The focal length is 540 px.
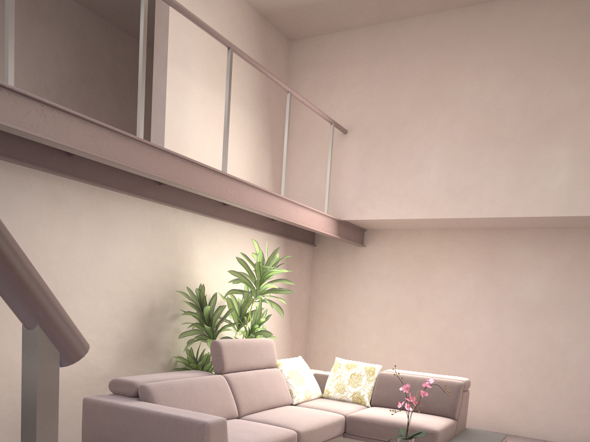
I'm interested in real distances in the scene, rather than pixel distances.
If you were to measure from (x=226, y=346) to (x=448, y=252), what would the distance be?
3.20 metres

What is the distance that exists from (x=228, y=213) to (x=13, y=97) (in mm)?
2751

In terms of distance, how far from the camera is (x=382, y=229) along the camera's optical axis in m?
6.71

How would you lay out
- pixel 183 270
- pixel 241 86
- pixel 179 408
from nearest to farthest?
pixel 179 408, pixel 183 270, pixel 241 86

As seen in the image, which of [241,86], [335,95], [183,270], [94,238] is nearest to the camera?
[94,238]

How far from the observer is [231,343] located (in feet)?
13.6

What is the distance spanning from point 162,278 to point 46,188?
123 cm

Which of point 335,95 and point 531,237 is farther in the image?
point 335,95

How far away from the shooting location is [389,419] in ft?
13.4

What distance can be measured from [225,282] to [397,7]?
10.6 feet

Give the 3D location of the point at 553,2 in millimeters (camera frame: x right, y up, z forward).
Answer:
(2360, 1925, 5529)

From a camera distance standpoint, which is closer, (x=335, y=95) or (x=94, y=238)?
(x=94, y=238)

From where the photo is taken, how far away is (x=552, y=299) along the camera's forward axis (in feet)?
18.3

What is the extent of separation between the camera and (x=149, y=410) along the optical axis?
2.98 metres

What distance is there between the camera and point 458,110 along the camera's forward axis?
228 inches

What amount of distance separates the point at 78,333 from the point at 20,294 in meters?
0.09

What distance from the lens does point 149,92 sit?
7.40 meters

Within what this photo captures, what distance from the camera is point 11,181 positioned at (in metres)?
3.75

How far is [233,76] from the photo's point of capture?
601cm

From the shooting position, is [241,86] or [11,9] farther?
[241,86]

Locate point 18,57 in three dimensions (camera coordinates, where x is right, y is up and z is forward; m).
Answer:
(-2.66, 1.51, 5.94)

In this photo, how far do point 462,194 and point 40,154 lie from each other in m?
3.77

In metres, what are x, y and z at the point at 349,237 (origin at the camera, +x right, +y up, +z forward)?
(0.63, -0.19, 6.46)
